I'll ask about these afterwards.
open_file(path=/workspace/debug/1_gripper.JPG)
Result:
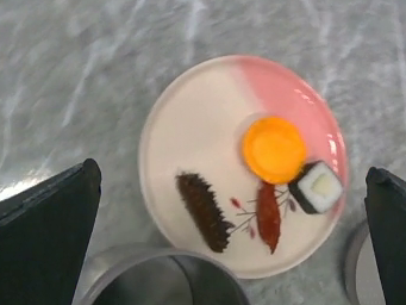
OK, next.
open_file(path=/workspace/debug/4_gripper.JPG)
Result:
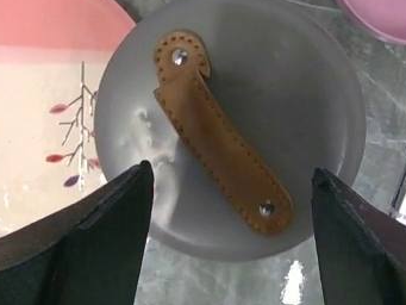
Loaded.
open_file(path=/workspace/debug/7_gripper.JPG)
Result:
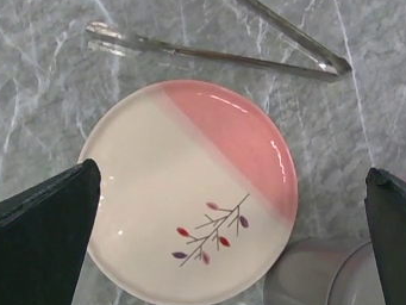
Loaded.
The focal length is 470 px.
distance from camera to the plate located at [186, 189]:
0.446 m
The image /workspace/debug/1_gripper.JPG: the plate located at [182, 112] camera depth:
0.434 m
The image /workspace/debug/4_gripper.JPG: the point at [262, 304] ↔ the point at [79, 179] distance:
0.166 m
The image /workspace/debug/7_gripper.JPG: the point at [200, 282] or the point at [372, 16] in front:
the point at [200, 282]
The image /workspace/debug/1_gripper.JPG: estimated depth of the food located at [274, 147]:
0.427 m
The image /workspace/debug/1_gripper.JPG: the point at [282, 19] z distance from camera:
0.490 m
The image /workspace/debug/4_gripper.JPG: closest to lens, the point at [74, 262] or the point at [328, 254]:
the point at [74, 262]
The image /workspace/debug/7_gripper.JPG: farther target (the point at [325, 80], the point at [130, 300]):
the point at [325, 80]
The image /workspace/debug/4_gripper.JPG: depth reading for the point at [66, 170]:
0.352 m
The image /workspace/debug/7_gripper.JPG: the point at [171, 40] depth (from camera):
0.476 m
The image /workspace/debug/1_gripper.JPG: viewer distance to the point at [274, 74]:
0.465 m
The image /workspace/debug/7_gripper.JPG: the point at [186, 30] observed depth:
0.481 m
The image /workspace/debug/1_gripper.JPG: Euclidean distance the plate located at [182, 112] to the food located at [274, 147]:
0.090 m
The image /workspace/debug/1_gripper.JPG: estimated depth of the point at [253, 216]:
0.438 m
